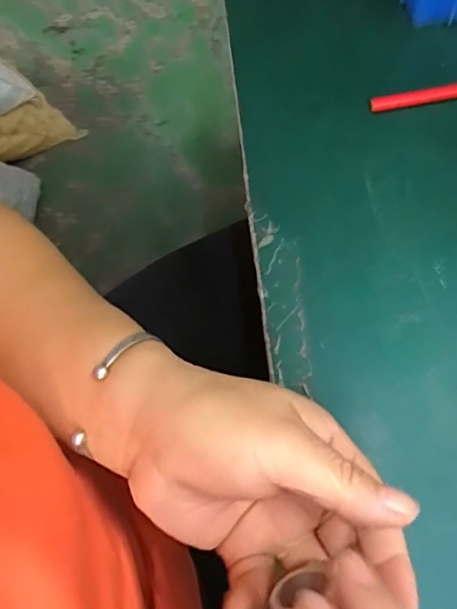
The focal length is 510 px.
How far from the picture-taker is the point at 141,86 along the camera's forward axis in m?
1.26

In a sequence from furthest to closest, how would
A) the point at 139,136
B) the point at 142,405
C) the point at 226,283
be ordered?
the point at 139,136 > the point at 226,283 > the point at 142,405

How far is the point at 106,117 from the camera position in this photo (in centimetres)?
128.2

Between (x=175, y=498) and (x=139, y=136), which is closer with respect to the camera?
(x=175, y=498)

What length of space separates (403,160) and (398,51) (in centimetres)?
8.9

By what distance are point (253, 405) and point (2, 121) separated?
1.15 metres

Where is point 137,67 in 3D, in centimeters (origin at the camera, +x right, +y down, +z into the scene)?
(-24.2, -63.2, 127.2)

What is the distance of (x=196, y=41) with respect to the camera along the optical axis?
125.2cm

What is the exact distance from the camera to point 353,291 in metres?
0.28

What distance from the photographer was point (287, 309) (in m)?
0.29

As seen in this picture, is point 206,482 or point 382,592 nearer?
point 382,592

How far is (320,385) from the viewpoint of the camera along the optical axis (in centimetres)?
27.6

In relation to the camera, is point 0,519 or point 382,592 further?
point 0,519

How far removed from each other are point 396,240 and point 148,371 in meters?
0.16

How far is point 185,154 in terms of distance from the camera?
1173mm

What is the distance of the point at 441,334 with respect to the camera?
0.890 feet

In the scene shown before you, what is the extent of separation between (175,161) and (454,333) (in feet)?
3.31

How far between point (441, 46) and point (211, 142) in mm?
875

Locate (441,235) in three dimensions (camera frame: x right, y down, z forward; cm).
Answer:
(12.6, -4.1, 28.7)

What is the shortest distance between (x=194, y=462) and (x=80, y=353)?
0.07m

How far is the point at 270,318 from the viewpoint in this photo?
0.936 feet

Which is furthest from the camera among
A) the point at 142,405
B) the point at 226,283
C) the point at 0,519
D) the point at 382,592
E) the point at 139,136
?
the point at 139,136

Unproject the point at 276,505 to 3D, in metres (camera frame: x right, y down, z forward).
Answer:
(0.022, 0.082, 0.239)
